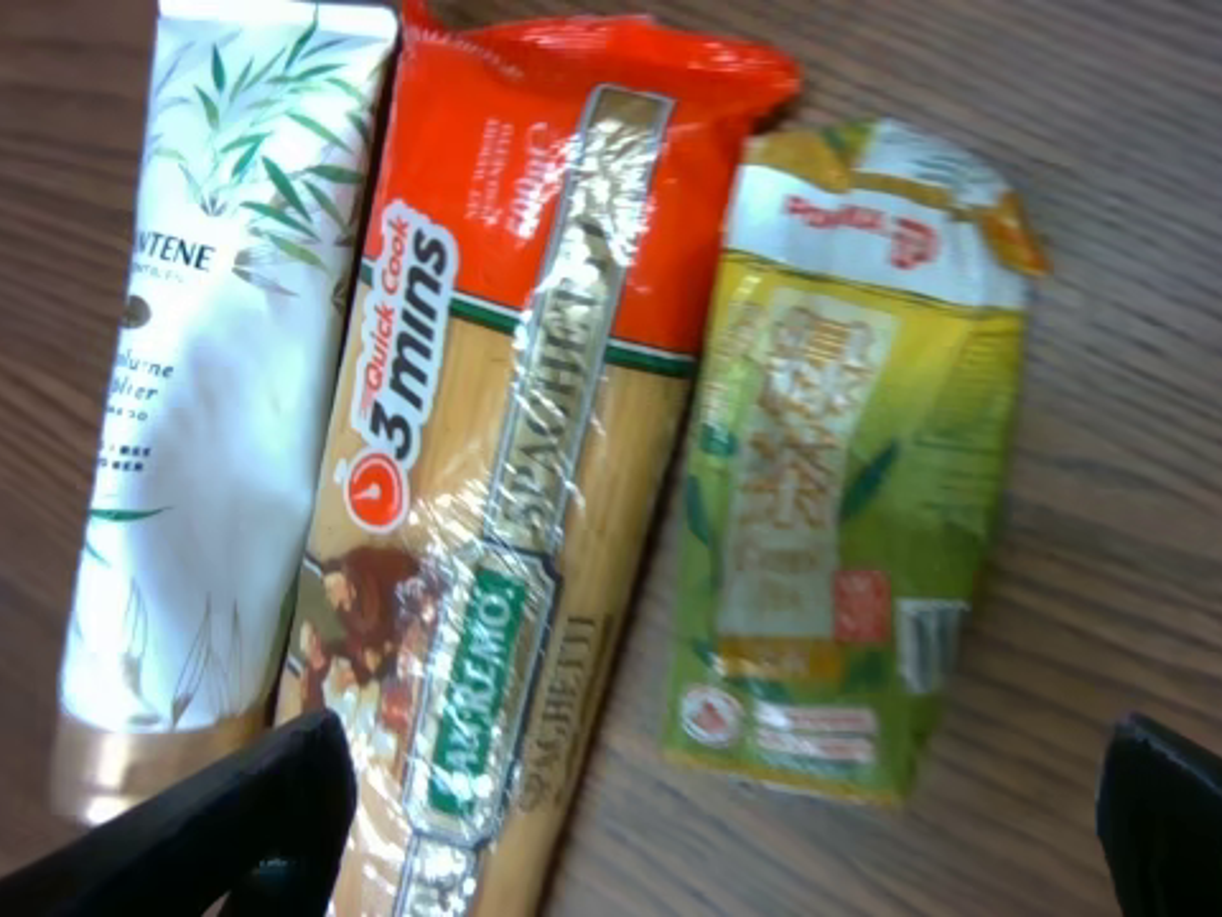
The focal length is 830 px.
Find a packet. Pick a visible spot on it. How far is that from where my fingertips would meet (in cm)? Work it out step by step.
Where the fingertips would meet: at (719, 758), depth ≈ 9.5 cm
Packet: at (856, 406), depth ≈ 15.9 cm
Forward = object depth − fingertip depth = 15.9 − 9.5 = 6.4 cm
Right of the fingertips ≈ 2.6 cm
Down from the fingertips ≈ -4.4 cm
Distance = √(forward² + right² + down²) = √(6.4² + 2.6² + (-4.4)²) = 8.2 cm
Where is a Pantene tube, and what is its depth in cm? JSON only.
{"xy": [266, 67], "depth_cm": 18.8}
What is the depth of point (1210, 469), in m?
0.178
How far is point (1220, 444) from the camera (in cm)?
17.7
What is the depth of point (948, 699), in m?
0.199
